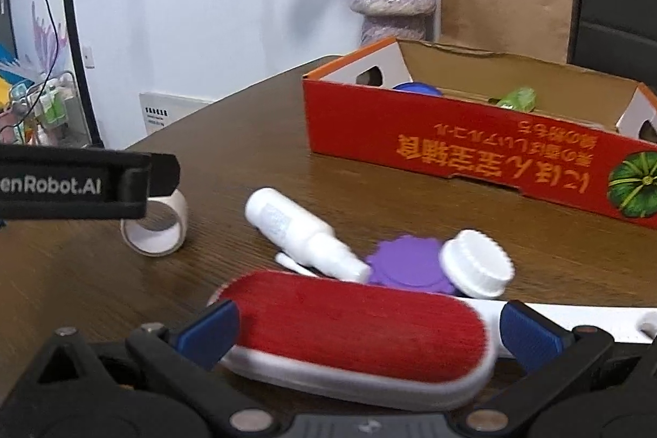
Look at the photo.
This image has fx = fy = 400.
From the image, the width of the white ribbed cap at pixel x=476, y=265 is estimated at 0.040 m.
The camera is separated from the white ribbed cap at pixel x=476, y=265 by 0.199 m.
